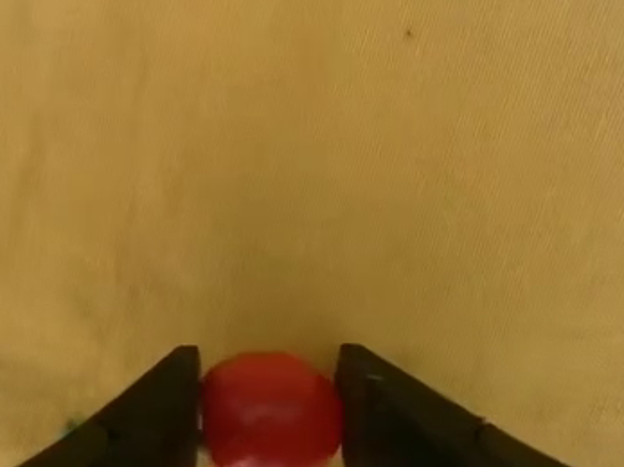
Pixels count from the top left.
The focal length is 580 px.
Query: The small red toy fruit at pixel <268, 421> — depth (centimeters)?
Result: 9.5 cm.
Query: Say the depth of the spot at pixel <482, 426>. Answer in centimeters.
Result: 7.7 cm.
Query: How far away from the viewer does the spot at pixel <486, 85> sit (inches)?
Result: 4.3 in.
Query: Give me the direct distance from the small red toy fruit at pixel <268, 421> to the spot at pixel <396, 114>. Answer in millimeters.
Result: 59 mm.
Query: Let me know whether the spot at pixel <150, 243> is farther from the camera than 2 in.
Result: Yep.
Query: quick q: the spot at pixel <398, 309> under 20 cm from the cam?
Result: Yep.
